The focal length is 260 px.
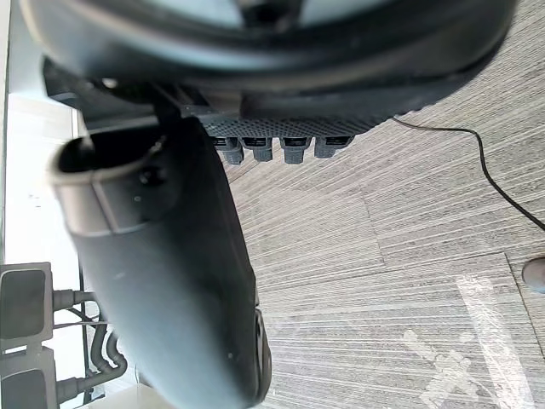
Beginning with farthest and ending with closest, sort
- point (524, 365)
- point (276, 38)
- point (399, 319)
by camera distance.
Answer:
point (399, 319) > point (524, 365) > point (276, 38)

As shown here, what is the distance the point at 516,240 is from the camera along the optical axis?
492 mm

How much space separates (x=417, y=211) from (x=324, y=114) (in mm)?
639

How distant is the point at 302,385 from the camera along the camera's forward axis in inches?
33.75

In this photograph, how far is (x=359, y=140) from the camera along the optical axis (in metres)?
0.724

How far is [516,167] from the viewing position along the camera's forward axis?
19.47 inches

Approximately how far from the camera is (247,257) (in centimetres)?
7.2

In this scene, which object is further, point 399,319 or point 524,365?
point 399,319

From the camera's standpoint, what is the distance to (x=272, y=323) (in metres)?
0.962

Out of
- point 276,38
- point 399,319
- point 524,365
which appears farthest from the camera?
point 399,319

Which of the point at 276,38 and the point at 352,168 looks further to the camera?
the point at 352,168

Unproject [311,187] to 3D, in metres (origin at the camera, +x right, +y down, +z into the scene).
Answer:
(0.114, -0.068, 0.843)

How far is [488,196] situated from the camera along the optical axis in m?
0.525

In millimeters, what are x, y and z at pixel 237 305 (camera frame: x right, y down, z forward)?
(-9, 24, 63)

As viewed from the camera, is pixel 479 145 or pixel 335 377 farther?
pixel 335 377

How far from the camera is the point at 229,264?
6.0cm

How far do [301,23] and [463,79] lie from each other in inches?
1.74

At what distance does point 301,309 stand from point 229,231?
34.56 inches

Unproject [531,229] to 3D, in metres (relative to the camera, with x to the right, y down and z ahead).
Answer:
(0.478, 0.039, 0.477)

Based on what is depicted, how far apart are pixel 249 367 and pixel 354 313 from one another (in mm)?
743

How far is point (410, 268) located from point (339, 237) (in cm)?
20.7

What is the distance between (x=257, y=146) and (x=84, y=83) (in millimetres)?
83

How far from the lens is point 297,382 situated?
2.863 feet
